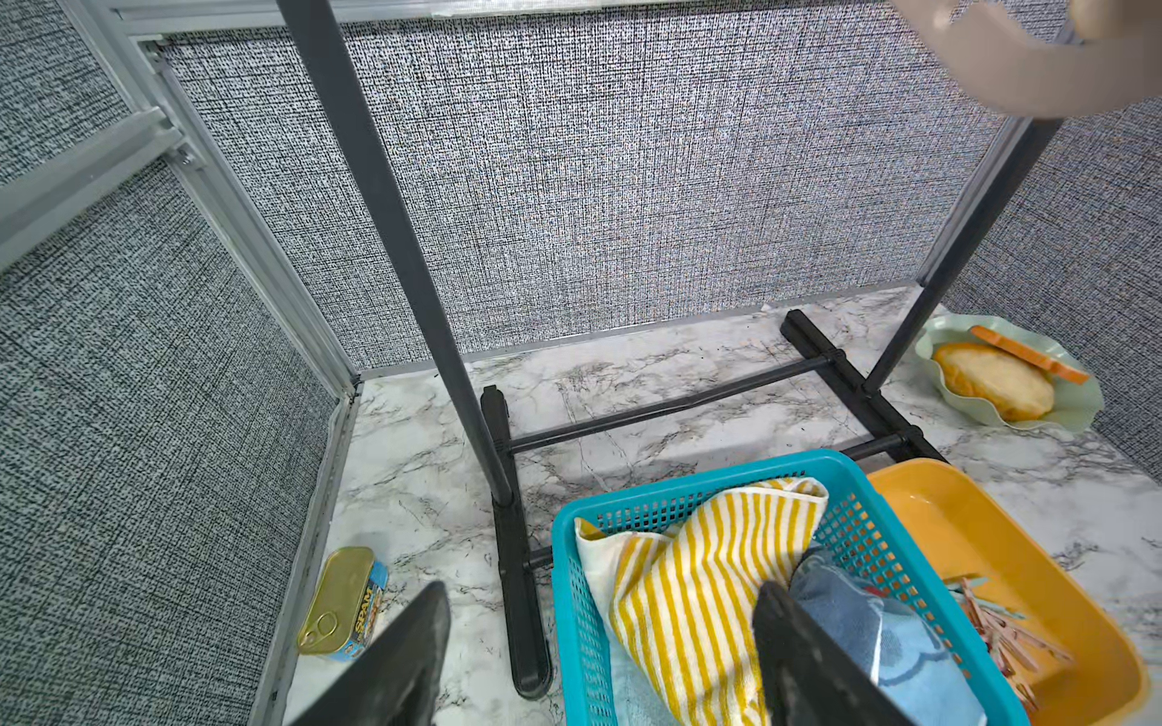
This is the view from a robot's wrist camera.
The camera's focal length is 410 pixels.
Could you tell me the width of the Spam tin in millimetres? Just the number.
66
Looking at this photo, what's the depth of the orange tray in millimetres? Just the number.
469
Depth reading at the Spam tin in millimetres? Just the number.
415
